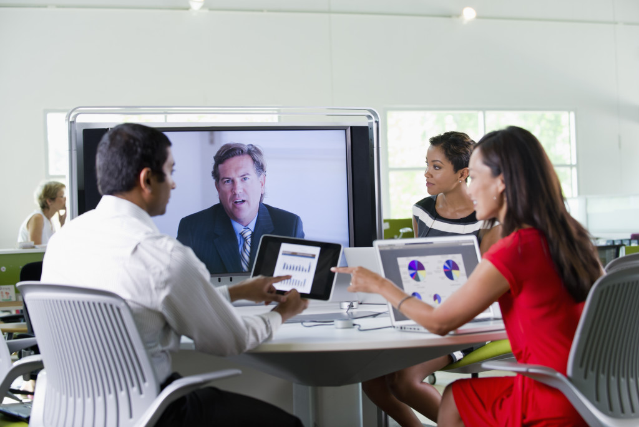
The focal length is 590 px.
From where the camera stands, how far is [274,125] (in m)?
2.51

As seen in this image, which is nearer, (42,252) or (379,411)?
(379,411)

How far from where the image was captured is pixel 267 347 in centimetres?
161

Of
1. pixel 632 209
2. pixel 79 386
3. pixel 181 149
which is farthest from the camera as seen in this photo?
pixel 632 209

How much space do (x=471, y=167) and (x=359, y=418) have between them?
4.33ft

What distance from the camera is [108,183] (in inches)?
59.6

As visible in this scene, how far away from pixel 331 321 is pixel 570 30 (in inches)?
351

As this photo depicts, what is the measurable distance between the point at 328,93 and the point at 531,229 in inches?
285

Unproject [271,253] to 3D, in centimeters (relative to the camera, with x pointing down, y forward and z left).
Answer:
(13, 197, 16)

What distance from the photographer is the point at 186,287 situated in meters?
1.37

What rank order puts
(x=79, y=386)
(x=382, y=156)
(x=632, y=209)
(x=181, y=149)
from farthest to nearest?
(x=382, y=156), (x=632, y=209), (x=181, y=149), (x=79, y=386)

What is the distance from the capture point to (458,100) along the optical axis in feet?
29.4

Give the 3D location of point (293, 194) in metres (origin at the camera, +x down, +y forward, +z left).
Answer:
(-0.08, 2.51, 0.11)

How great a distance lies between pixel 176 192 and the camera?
7.93 ft

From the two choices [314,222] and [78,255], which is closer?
[78,255]

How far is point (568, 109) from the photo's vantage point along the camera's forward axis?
9391mm

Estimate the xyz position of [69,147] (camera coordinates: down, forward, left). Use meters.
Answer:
(-0.27, 2.42, 1.02)

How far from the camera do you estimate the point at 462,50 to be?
354 inches

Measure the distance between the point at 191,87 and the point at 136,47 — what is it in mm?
896

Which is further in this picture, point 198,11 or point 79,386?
point 198,11

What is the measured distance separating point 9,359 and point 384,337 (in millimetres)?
1129

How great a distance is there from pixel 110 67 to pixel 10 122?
146cm

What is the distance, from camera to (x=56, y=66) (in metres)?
7.80
